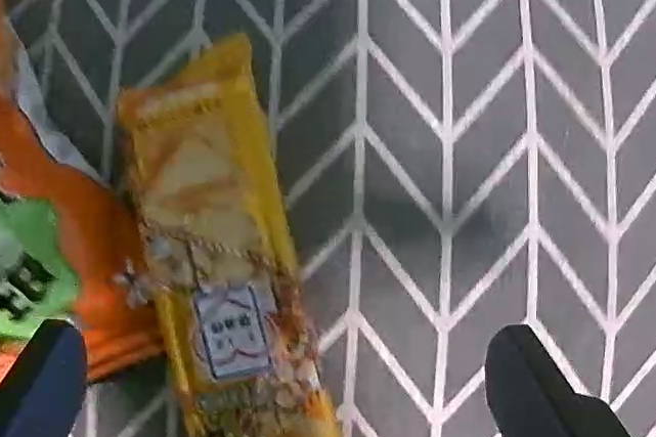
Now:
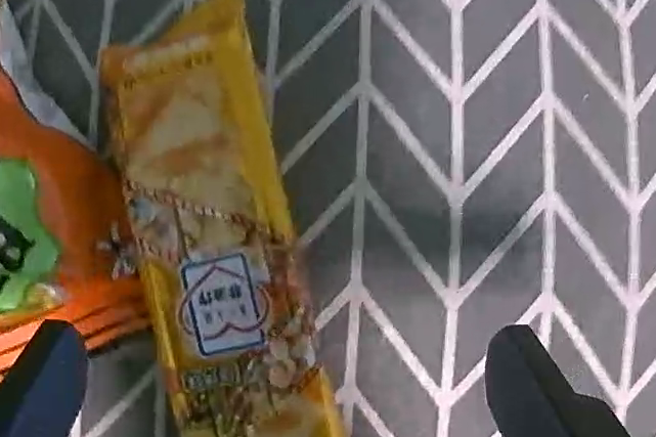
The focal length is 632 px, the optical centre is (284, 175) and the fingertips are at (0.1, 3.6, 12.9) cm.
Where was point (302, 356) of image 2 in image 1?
[306, 379]
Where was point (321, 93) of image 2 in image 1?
[321, 133]
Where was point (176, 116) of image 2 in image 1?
[186, 159]
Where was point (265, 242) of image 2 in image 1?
[271, 275]
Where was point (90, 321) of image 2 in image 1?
[106, 348]
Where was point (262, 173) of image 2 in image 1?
[268, 211]
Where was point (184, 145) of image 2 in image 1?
[195, 186]
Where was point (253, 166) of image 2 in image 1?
[260, 205]
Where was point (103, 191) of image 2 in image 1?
[118, 227]
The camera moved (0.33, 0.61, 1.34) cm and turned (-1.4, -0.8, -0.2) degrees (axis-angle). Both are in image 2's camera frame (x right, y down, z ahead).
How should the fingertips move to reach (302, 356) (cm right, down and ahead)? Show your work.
Match in image 1: (306, 379)
Lens distortion: small
With the camera's turn undone = (306, 379) rotated by (1.4, 0.8, 0.2) degrees = (314, 362)
Disparity in x = 314 - 302 = 12 px
Pixels from centre = 314 - 284 = 30 px
Depth = (focal length * move right - pixels from centre * move ahead) / disparity = (632 * 0.33 - 30 * 1.34) / 12 = (208.56 - 40.2) / 12 = 168.36 / 12 = 14.0 cm
Right of the camera: about 0.4 cm
Down from the camera: about 4.2 cm
From the fingertips = (right, down, depth) - fingertips = (0.4, 4.2, 14.0) - (0.1, 3.6, 12.9) = (0.3, 0.6, 1.1) cm
Is that point where the fingertips would close? maybe
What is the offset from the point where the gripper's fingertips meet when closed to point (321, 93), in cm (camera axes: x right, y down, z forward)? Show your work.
Match in image 1: (321, 133)
Lens distortion: small
With the camera's turn undone = (321, 133) rotated by (1.4, 0.8, 0.2) degrees = (330, 118)
Disparity in y = 118 - 93 = 25 px
Pixels from centre = 118 - 175 = -57 px
Depth = (focal length * move down - pixels from centre * move ahead) / disparity = (632 * 0.61 - (-57) * 1.34) / 25 = (385.52 - (-76.38)) / 25 = 461.9 / 25 = 18.5 cm
Right of the camera = (x - centre x) * depth / focal length = (321 - 284) * 18.5 / 632 = 1.1 cm
Down from the camera = (y - centre y) * depth / focal length = (93 - 175) * 18.5 / 632 = -2.4 cm
From the fingertips = (right, down, depth) - fingertips = (1.1, -2.4, 18.5) - (0.1, 3.6, 12.9) = (1.0, -6.0, 5.6) cm
Is that point where the fingertips would close? no
